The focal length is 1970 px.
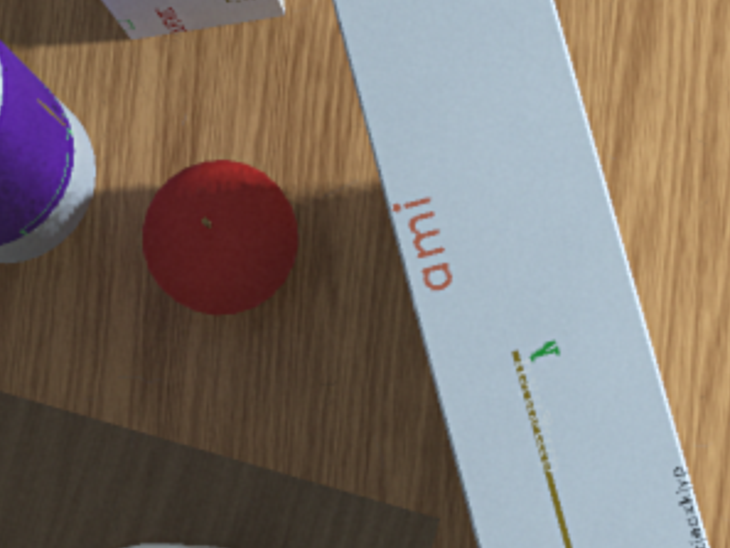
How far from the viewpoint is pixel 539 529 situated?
499mm

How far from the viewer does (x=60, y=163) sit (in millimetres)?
773

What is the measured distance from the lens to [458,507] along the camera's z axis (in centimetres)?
80.1

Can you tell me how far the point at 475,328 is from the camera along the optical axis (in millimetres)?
507

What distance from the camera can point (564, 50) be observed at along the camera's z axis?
1.693ft

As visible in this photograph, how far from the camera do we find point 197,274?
2.526ft

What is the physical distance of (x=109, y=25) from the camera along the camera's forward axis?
0.842 meters

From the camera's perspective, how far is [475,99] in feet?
1.693
